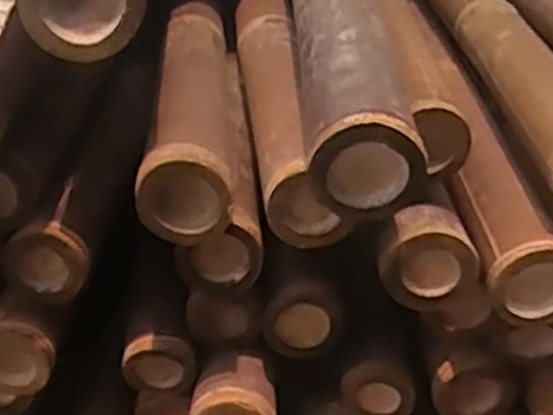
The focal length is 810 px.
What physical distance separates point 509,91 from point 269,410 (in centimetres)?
36.2

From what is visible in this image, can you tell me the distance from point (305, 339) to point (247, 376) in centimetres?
6.6

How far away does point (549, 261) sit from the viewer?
26.16 inches

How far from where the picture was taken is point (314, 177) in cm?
56.9

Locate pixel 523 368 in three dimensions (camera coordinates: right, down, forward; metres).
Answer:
(0.237, 0.156, 0.804)

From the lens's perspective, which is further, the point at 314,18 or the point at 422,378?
the point at 422,378

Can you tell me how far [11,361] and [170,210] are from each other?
0.707 ft

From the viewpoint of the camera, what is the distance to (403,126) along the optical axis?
1.800ft

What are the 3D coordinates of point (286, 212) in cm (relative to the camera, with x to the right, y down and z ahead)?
(0.7, 0.4, 65.1)

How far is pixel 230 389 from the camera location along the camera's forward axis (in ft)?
2.389

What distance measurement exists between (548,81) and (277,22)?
300mm

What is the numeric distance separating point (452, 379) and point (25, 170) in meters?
0.449

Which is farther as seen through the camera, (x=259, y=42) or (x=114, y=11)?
(x=259, y=42)

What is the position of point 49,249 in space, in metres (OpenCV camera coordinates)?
(-0.199, 0.037, 0.700)

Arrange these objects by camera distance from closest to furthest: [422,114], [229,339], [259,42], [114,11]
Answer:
[114,11]
[422,114]
[229,339]
[259,42]

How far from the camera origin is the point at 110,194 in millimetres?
817

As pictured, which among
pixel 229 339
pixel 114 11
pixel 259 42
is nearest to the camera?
pixel 114 11

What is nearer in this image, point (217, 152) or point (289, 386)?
point (217, 152)

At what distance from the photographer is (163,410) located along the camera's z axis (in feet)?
2.660

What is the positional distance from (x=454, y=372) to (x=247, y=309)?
0.680ft

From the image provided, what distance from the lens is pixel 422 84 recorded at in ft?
2.238

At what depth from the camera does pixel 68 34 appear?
585 mm

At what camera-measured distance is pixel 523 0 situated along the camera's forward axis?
105.7 centimetres
